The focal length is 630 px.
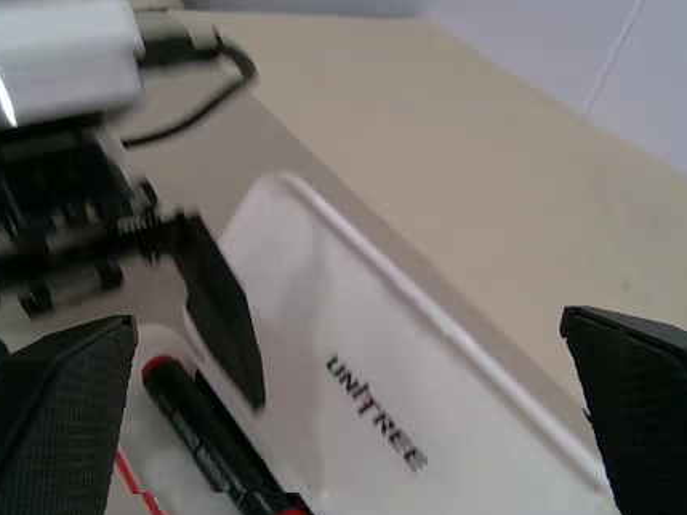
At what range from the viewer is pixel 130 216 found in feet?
0.661

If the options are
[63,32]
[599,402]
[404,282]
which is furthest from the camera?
[404,282]

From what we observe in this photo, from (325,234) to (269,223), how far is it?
0.023 meters

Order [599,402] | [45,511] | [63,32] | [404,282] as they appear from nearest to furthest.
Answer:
1. [45,511]
2. [599,402]
3. [63,32]
4. [404,282]

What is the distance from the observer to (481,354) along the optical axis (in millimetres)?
202

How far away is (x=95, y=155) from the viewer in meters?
0.186

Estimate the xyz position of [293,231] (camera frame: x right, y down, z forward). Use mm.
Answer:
(-18, -10, 227)

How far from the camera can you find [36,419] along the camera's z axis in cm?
6.4

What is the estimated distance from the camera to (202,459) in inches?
9.26

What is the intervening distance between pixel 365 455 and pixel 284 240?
8.2cm

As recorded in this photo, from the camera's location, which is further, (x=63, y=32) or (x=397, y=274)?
(x=397, y=274)

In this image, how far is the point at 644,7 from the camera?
625 millimetres

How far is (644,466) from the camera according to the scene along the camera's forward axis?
3.18 inches

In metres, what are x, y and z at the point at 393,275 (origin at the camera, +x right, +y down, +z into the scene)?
(0.016, 0.006, 0.214)

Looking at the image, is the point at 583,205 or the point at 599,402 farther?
the point at 583,205

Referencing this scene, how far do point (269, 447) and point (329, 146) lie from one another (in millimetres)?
290

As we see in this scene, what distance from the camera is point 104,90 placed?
0.539 ft

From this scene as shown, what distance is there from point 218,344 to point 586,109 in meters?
0.589

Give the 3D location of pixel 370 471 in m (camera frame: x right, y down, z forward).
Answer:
(0.009, 0.075, 0.221)

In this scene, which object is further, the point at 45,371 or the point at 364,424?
the point at 364,424

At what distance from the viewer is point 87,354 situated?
0.079 m

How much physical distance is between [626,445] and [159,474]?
0.643 feet

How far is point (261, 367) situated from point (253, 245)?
4.6cm
